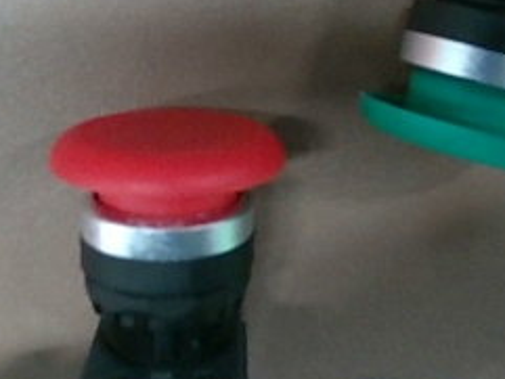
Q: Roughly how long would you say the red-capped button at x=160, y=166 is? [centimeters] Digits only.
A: 3.7
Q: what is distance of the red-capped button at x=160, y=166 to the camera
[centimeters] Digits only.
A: 12.7
